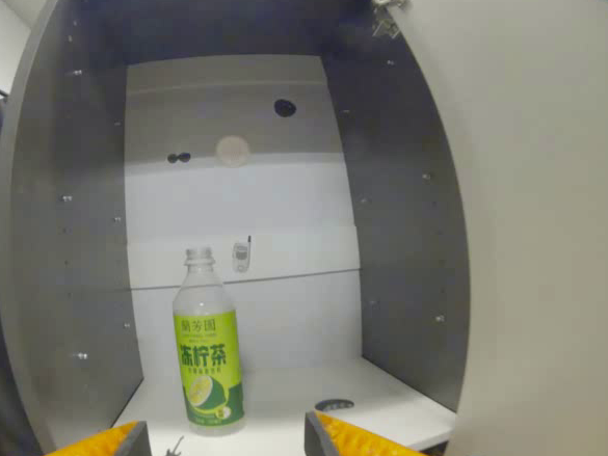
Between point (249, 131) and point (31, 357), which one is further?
point (249, 131)

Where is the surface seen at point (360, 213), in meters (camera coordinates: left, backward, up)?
(-0.092, -0.536, 0.027)

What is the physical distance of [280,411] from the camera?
352mm

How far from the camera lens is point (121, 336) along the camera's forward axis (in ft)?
1.23

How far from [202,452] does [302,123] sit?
57.1cm

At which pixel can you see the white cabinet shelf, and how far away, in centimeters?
(285, 452), 26.0 centimeters

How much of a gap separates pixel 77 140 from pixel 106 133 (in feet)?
0.38

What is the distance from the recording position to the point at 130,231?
18.29 inches

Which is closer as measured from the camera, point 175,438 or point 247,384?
point 175,438

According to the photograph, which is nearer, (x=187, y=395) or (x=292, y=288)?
(x=187, y=395)

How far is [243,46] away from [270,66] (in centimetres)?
7.2

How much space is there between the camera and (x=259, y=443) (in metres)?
0.28

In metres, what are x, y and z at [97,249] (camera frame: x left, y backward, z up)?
(0.237, -0.330, -0.027)

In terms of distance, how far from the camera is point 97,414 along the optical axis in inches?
9.46

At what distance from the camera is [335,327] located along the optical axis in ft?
1.74

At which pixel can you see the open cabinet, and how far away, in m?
(77,212), 0.282 m

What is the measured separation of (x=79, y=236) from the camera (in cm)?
28.2

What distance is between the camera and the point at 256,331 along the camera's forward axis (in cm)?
49.5

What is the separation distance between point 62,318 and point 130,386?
218 millimetres
